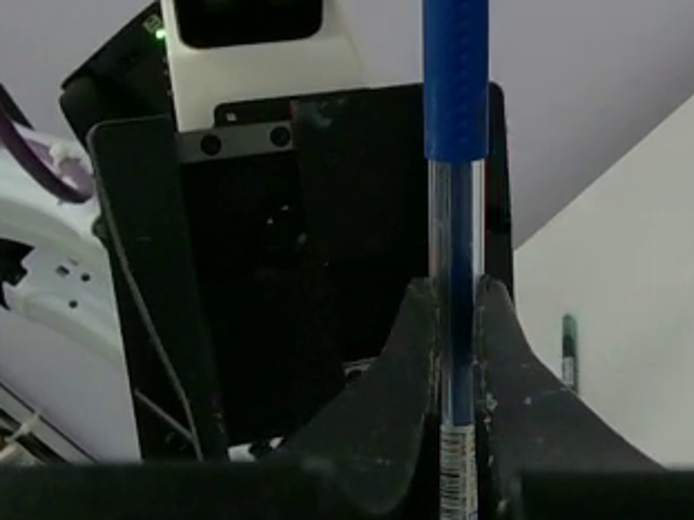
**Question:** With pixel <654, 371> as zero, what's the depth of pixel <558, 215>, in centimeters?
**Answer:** Approximately 25.2 cm

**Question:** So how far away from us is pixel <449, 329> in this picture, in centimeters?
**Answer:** Approximately 11.8 cm

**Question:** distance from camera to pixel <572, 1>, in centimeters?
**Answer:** Approximately 84.4 cm

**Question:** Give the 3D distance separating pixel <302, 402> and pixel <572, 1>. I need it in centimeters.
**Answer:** Approximately 69.7 cm

